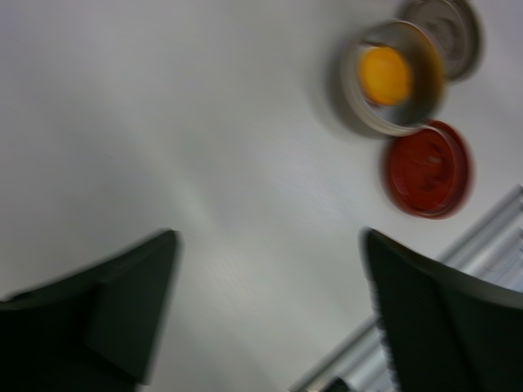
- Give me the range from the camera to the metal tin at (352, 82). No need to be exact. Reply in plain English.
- Around 309mm.
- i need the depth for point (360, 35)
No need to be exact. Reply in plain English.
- Estimated at 312mm.
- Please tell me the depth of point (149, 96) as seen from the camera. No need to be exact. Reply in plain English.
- Looks like 295mm.
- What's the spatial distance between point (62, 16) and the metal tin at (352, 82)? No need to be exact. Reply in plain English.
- About 266mm.
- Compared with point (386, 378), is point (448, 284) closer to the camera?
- yes
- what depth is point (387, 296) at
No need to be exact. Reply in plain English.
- Roughly 117mm from the viewpoint.
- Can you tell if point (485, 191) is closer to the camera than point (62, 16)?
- no
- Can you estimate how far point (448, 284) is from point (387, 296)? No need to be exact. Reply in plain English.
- Close to 37mm.
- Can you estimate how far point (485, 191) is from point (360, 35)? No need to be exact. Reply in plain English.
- It's about 269mm.
